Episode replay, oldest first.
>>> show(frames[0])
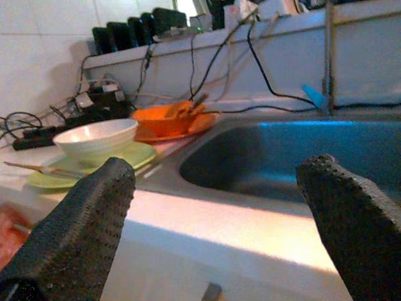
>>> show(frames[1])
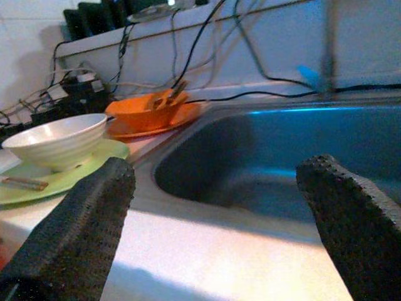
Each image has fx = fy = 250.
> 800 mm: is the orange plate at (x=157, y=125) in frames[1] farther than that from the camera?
no
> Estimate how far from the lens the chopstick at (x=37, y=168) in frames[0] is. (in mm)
It's about 485 mm away.
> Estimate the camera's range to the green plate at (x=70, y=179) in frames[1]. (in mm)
Approximately 378 mm.
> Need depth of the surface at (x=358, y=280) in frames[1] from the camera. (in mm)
Roughly 71 mm from the viewpoint.
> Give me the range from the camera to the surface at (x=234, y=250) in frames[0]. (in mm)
Approximately 237 mm.
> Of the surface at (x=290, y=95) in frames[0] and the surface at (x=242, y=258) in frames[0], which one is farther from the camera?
It would be the surface at (x=290, y=95) in frames[0].
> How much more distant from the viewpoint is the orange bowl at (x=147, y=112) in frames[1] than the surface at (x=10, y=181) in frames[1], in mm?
It's 96 mm farther away.
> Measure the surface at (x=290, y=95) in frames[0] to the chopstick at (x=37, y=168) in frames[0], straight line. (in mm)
Roughly 590 mm.
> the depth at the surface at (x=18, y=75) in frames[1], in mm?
It's about 802 mm away.
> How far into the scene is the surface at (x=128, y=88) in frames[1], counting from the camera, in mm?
Around 812 mm.
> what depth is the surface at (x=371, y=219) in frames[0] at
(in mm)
Estimated at 64 mm.
